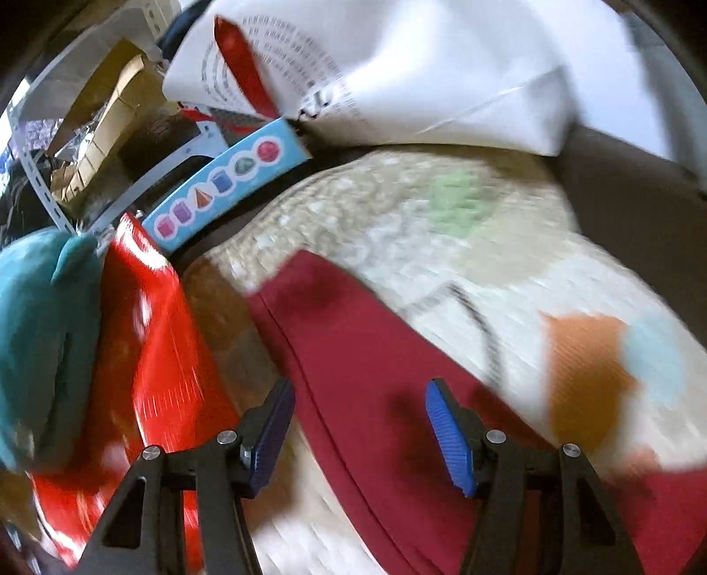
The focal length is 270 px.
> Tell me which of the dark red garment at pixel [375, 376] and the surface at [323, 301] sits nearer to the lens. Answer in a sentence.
The nearer to the camera, of the dark red garment at pixel [375, 376] and the surface at [323, 301], is the dark red garment at pixel [375, 376].
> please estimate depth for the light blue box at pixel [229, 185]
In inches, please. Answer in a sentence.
Looking through the camera, the light blue box at pixel [229, 185] is about 9.8 inches away.
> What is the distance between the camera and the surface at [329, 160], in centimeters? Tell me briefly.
The surface at [329, 160] sits 28.6 centimeters from the camera.
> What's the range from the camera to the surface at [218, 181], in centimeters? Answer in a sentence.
The distance from the camera to the surface at [218, 181] is 24.2 centimeters.
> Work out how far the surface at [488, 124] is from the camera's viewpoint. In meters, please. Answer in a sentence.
The range from the camera to the surface at [488, 124] is 0.192 meters.
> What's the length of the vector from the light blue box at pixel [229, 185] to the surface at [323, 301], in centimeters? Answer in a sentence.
Going straight from the light blue box at pixel [229, 185] to the surface at [323, 301] covers 16.6 centimeters.
